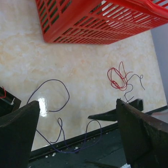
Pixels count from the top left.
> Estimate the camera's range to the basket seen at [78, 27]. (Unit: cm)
28.7
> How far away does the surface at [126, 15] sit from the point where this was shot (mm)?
283
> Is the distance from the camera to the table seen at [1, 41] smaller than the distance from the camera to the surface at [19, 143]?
No.
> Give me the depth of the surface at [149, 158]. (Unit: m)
0.080
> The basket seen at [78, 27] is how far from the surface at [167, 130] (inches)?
10.2
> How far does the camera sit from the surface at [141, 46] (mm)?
691
